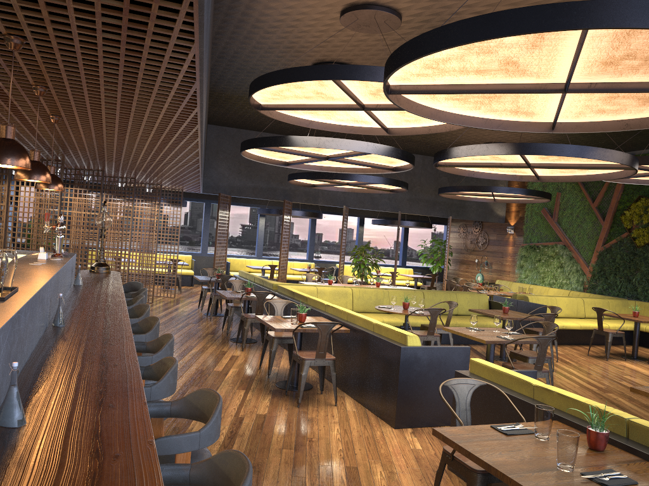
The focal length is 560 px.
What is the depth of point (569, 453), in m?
2.658
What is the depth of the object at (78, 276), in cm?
581.6
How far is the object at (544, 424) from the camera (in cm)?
313.1
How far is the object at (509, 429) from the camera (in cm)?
326.1
